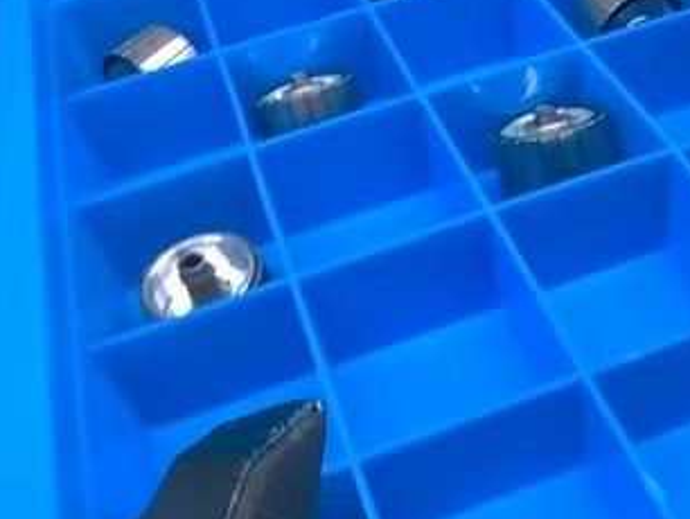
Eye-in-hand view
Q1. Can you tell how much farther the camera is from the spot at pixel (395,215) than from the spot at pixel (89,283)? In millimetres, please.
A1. approx. 37 mm

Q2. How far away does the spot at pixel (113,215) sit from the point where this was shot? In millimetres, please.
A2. approx. 257 mm

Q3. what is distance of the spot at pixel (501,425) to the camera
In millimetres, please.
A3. approx. 181 mm

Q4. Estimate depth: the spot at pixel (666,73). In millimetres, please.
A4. approx. 272 mm

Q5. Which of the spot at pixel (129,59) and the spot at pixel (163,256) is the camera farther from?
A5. the spot at pixel (129,59)

